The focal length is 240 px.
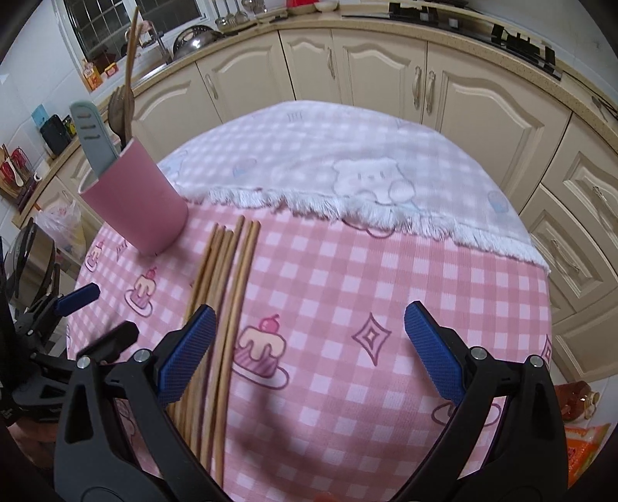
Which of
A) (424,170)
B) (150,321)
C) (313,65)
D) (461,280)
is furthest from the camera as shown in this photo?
(313,65)

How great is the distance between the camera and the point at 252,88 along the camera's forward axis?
3.300ft

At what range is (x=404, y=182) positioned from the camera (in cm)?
20.5

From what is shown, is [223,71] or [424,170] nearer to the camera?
[424,170]

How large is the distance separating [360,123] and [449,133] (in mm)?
480

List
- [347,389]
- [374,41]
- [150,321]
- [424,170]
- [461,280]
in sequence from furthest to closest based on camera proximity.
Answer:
[374,41] > [424,170] > [150,321] > [461,280] > [347,389]

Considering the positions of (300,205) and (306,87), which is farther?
(306,87)

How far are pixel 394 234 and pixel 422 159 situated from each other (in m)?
0.099

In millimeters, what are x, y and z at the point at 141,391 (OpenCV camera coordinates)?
(-50, 46, 46)

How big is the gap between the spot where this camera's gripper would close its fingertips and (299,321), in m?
0.038

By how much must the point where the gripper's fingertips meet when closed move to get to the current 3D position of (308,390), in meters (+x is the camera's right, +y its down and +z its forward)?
(-0.003, 0.062, 0.002)

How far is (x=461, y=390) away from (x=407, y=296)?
0.326 ft

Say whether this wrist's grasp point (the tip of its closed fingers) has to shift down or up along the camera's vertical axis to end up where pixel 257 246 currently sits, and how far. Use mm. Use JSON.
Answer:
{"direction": "up", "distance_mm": 29}

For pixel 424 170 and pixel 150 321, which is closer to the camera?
pixel 150 321

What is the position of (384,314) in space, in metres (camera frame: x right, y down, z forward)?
(0.050, 0.052, 0.151)

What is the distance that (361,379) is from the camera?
130mm

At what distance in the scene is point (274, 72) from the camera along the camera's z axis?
1.004 meters

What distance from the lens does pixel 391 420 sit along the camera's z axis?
0.361 ft

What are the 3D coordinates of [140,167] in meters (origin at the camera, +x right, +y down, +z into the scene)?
(-0.152, -0.062, 0.166)

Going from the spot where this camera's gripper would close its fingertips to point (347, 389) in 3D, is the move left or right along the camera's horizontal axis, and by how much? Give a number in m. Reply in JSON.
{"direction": "right", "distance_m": 0.022}

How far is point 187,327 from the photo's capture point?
0.087 meters

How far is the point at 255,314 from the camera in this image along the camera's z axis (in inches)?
6.57

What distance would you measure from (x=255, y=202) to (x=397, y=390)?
19.7cm

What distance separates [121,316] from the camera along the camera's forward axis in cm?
18.4

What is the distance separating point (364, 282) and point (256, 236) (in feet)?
0.327

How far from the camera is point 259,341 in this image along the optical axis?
15.5cm

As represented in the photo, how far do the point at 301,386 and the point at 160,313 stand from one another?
0.142m
